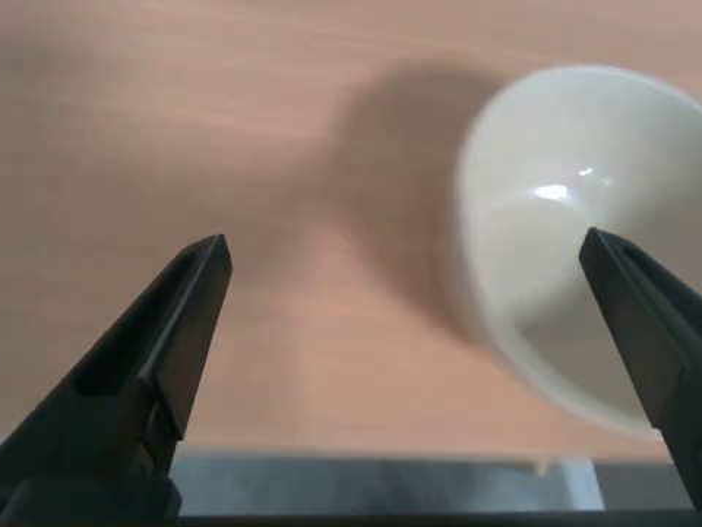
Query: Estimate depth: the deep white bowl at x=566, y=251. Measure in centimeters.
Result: 22.2 cm
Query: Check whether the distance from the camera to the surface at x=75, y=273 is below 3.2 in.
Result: No
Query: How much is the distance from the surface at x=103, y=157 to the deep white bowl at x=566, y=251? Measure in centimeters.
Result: 20.8 cm
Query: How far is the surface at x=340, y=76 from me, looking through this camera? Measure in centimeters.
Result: 24.0 cm
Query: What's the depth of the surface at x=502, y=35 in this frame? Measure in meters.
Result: 0.275 m
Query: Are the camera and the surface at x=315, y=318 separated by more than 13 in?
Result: No
